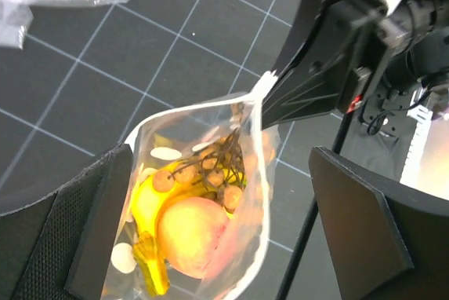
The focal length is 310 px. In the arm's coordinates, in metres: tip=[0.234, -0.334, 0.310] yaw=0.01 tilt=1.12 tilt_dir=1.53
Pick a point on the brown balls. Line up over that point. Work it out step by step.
Brown balls: at (211, 171)
Spot straight below the gripper: (202, 170)
Error right in the image ≈ 0.010 m
Error up in the image ≈ 0.000 m
Image right, in the arm's axes = (cos(yaw), sin(yaw)) = (cos(0.01), sin(0.01)) = (1.000, 0.010)
Image up, in the arm's axes = (-sin(yaw), cos(yaw)) = (-0.010, 1.000)
Move = error right · image right + error up · image up = 0.010 · (1.000, 0.010) + 0.000 · (-0.010, 1.000) = (0.010, 0.000) m
Target = tip + move = (0.234, -0.334) + (0.010, 0.000) = (0.244, -0.334) m
Length of the move = √(0.010² + 0.000²) = 0.010 m
Lined up to begin with (within 0.02 m)? 0.010 < 0.02, so yes
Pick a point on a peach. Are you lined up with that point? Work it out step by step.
Peach: at (191, 234)
Spot straight below the gripper: (202, 170)
Error right in the image ≈ -0.010 m
Error up in the image ≈ -0.059 m
Image right, in the arm's axes = (cos(yaw), sin(yaw)) = (cos(0.01), sin(0.01)) = (1.000, 0.010)
Image up, in the arm's axes = (-sin(yaw), cos(yaw)) = (-0.010, 1.000)
Move = error right · image right + error up · image up = -0.010 · (1.000, 0.010) + (-0.059) · (-0.010, 1.000) = (-0.009, -0.059) m
Target = tip + move = (0.234, -0.334) + (-0.009, -0.059) = (0.225, -0.393) m
Length of the move = √((-0.009)² + (-0.059)²) = 0.060 m
Lined up (within 0.02 m)? 0.060 ≥ 0.02, so no
